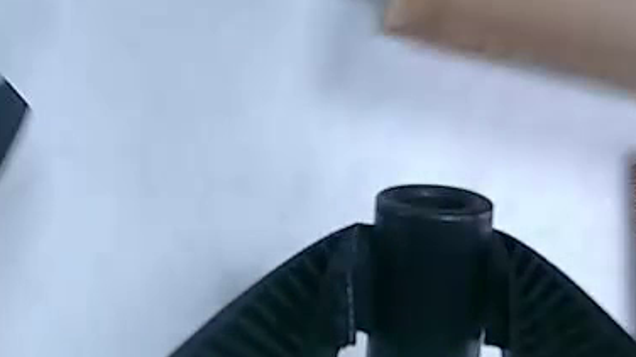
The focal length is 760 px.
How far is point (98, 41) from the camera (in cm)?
27.1
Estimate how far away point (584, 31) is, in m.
0.239
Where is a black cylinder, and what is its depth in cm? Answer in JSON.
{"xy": [432, 229], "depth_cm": 11.9}
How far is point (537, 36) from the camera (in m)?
0.242
